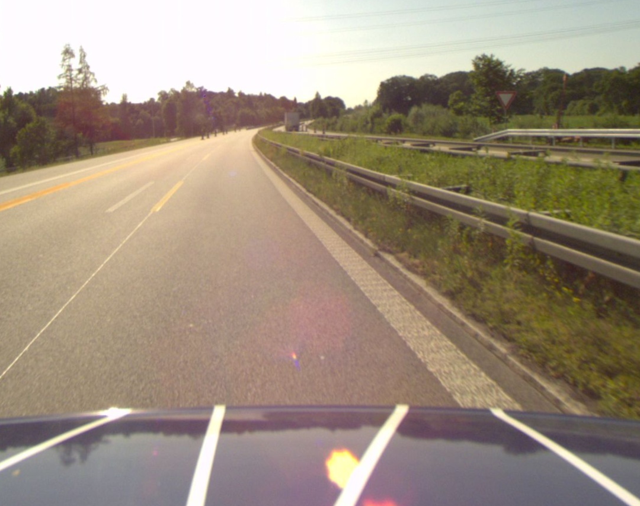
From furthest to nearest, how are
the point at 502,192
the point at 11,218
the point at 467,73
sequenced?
the point at 467,73 > the point at 11,218 > the point at 502,192

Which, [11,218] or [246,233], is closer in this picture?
[246,233]

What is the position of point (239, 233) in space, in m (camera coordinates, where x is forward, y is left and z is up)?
(8.51, 1.33, 0.29)

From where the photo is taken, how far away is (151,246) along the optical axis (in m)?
7.65

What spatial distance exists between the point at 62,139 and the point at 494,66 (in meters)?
33.7

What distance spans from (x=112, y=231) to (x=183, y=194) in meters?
5.06

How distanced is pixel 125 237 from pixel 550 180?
19.2 feet

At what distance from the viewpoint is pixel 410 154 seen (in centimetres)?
1140

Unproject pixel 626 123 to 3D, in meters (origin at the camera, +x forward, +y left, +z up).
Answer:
(27.51, -13.92, 6.26)

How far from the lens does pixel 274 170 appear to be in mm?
20205

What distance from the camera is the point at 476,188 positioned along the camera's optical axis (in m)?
6.92

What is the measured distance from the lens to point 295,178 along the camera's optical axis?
15.7 meters

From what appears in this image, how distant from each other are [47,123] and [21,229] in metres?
29.8

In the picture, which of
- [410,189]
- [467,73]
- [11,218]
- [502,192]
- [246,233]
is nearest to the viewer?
[502,192]

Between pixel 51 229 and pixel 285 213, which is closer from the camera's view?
pixel 51 229

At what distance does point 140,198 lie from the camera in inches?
497

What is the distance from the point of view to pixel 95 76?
44376 mm

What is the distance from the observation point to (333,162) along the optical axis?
13.1 m

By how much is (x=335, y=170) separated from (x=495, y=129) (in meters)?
30.9

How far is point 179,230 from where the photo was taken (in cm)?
882

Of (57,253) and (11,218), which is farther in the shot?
(11,218)

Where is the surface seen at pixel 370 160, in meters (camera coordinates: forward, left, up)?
(10.79, -0.91, 1.81)

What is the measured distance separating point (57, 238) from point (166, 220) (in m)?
2.21
